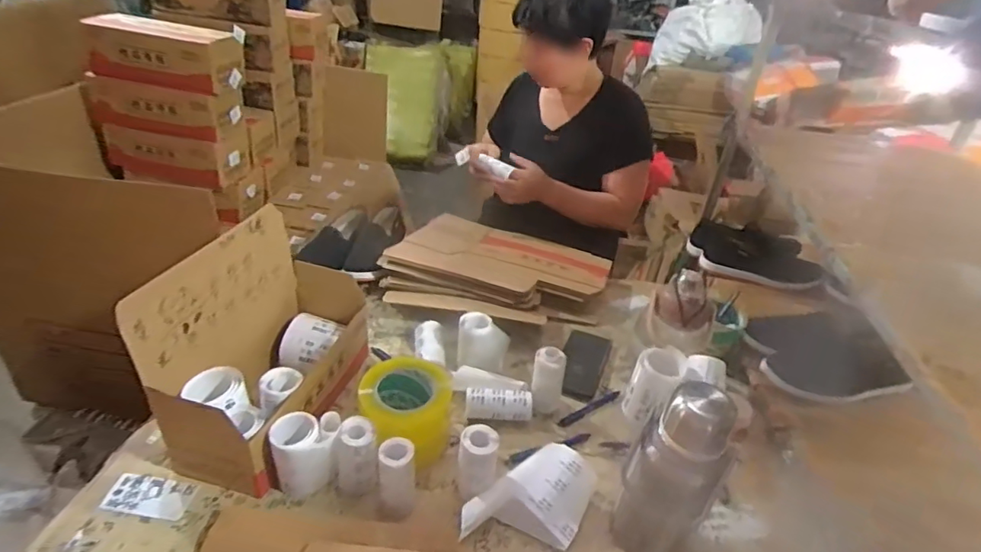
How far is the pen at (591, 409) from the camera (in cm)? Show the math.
Edge pixels: (558, 425), (619, 391)
Physical size parallel to the image plane ≈ 11.1 cm
Size in the image = √((619 - 558)² + (425 - 391)²) = 70 px
Focal length ≈ 550 px
Distance = focal length × physical size / size in the image = 550 × 11.1 / 70 = 87.2 cm
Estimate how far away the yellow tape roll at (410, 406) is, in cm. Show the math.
Edge pixels: (418, 358), (418, 469)
Physical size parallel to the image plane ≈ 15.5 cm
Size in the image = 469 - 358 = 111 px
Distance = focal length × physical size / size in the image = 550 × 15.5 / 111 = 76.8 cm
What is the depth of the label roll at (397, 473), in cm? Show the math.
Edge pixels: (396, 437), (397, 519)
Physical size parallel to the image plane ≈ 10.0 cm
Size in the image = √((397 - 396)² + (519 - 437)²) = 82 px
Distance = focal length × physical size / size in the image = 550 × 10.0 / 82 = 67.1 cm
